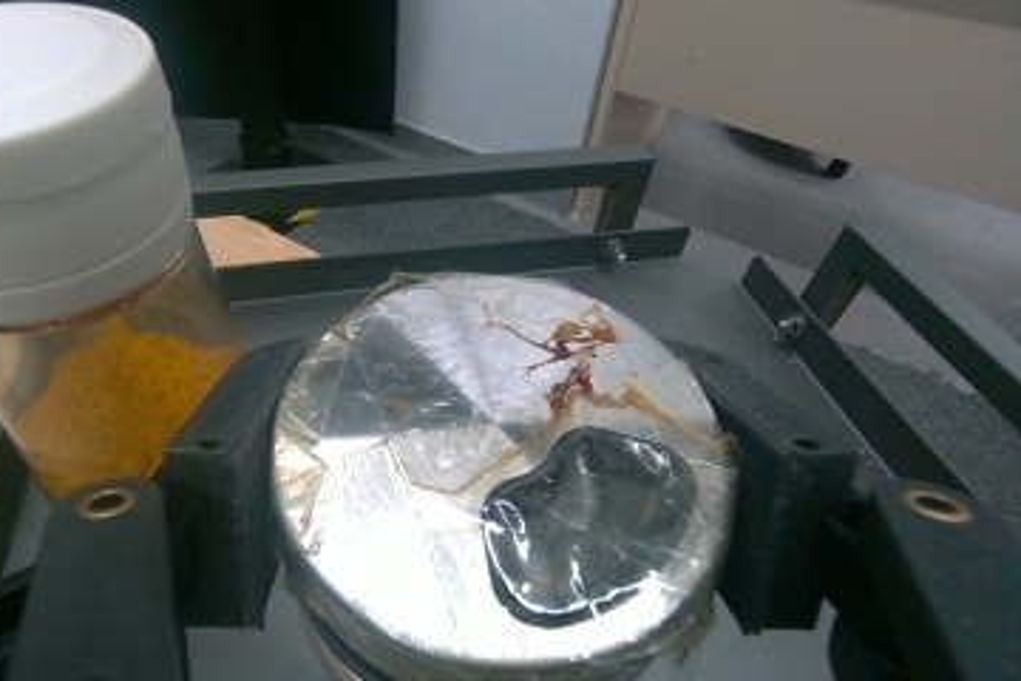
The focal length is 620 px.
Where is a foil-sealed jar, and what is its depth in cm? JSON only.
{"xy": [503, 469], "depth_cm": 7.0}
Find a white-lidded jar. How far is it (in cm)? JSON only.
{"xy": [4, 214], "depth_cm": 9.8}
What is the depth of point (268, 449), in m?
0.076
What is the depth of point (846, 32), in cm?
111.4
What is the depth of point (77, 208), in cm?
10.3
